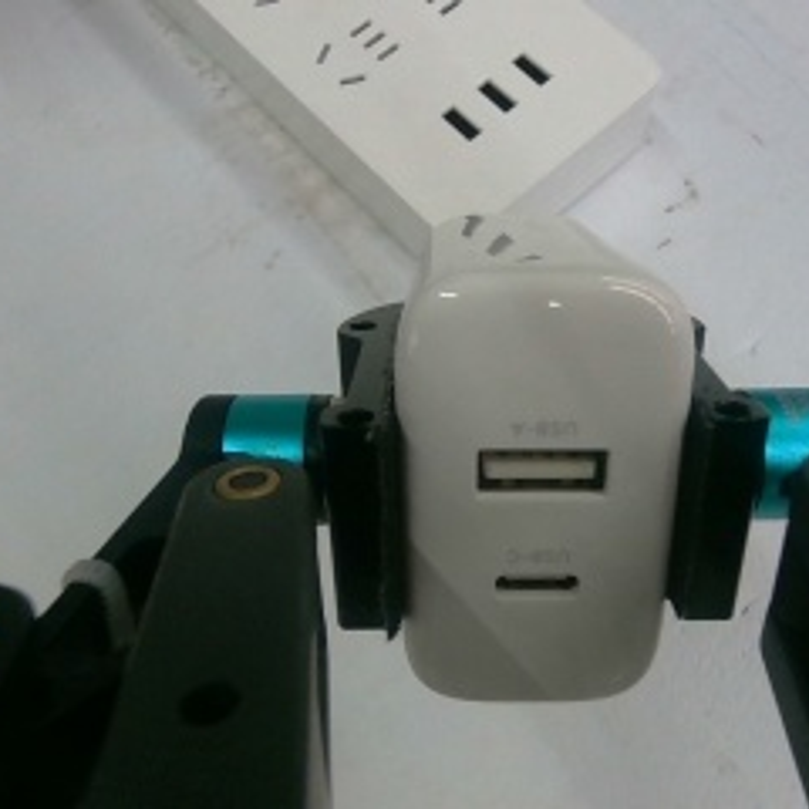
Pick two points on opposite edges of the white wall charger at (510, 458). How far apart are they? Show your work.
Physical span ≈ 3.1 cm
Opposite edges: (406, 447), (674, 477)
Apparent span = √((674 - 406)² + (477 - 447)²) = 270 px
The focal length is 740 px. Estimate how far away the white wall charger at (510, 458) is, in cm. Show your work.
Depth = focal length · physical span / apparent span = 740 · 3.1 / 270 = 8.5 cm
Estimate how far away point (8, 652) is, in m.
0.06
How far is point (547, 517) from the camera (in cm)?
8.7
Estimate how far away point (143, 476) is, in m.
0.21
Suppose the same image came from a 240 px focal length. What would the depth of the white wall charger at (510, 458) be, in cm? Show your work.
Depth = focal length · physical span / apparent span = 240 · 3.1 / 270 = 2.8 cm
